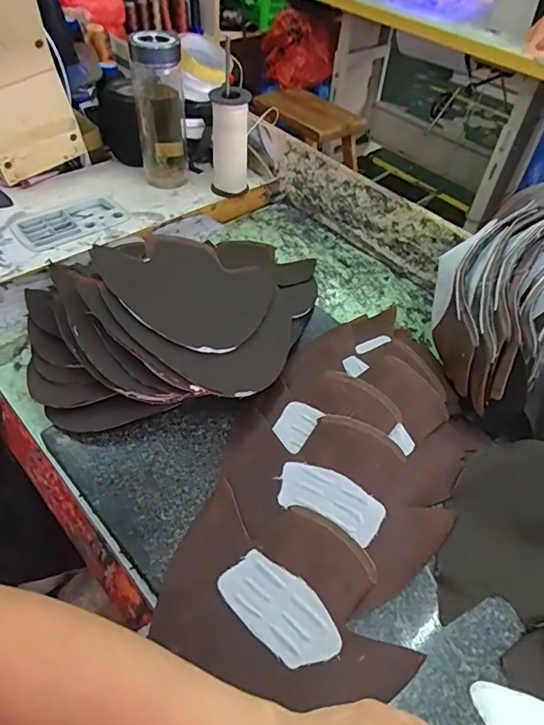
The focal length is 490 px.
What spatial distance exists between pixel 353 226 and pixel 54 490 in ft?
1.742

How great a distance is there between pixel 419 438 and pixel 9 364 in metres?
0.444

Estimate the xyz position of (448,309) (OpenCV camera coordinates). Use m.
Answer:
(0.192, -0.058, 0.535)

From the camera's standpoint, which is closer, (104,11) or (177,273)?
(177,273)

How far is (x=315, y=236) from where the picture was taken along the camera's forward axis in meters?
0.758

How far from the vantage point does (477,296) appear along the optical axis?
20.06 inches

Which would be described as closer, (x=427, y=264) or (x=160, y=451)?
(x=160, y=451)

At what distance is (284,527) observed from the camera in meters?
0.413

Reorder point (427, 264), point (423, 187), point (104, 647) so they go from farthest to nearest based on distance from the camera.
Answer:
point (423, 187) → point (427, 264) → point (104, 647)

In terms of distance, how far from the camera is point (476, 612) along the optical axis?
1.260ft

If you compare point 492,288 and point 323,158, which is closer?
point 492,288

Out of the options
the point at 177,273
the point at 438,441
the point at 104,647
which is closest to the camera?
the point at 104,647

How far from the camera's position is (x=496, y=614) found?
0.382 m

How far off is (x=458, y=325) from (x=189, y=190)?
1.523 ft

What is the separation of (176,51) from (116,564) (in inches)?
24.54

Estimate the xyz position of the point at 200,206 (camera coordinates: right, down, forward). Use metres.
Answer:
(-0.109, -0.237, 0.743)

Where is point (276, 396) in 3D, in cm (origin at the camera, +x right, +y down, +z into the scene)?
(0.5, 3.5, 49.8)

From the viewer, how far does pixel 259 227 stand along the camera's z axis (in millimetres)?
761

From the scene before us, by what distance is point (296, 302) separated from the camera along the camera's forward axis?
587 mm

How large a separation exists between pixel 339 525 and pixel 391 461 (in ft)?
0.263

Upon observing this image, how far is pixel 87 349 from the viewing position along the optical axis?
1.565 ft

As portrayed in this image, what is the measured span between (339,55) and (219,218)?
4.616 ft

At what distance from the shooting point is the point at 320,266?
70.9 cm
